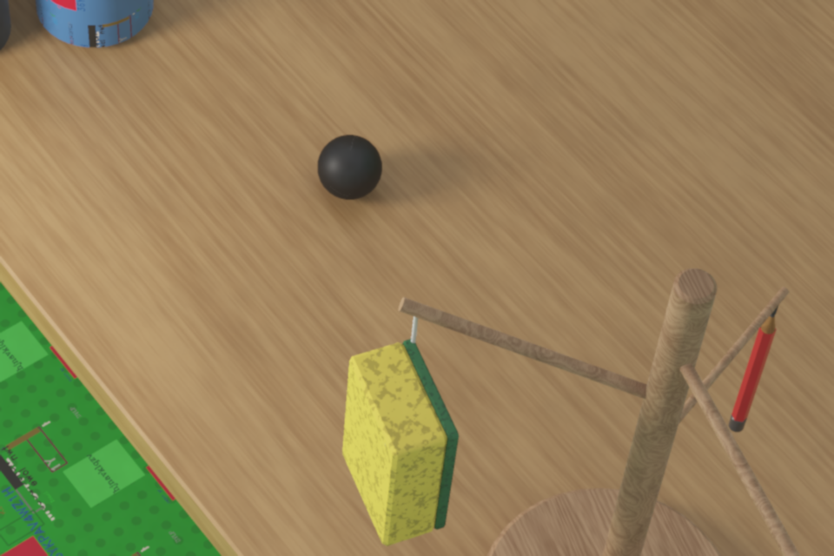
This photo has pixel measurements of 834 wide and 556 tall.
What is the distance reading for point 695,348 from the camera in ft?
3.820

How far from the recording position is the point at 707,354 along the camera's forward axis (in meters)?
1.520

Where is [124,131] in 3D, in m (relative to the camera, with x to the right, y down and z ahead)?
(-0.196, -0.098, 1.594)

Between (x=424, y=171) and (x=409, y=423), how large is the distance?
1.418ft

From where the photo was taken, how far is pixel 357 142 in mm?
1548

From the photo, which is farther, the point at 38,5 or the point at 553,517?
the point at 38,5

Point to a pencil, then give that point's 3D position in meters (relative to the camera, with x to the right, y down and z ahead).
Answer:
[752,374], at (0.192, 0.055, 1.360)

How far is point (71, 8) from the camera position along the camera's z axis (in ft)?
5.237

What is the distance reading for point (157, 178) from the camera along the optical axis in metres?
1.573

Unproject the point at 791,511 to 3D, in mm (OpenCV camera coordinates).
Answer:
(229, 143, 1456)

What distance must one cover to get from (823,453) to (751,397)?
4.92 inches

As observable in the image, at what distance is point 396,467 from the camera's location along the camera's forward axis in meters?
1.182

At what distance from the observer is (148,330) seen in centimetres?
150.4

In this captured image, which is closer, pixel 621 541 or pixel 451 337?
pixel 621 541

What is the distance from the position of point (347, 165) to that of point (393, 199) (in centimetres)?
5.0

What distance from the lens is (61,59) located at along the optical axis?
5.337 ft

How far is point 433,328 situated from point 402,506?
1.021 ft

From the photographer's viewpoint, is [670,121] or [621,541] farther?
[670,121]
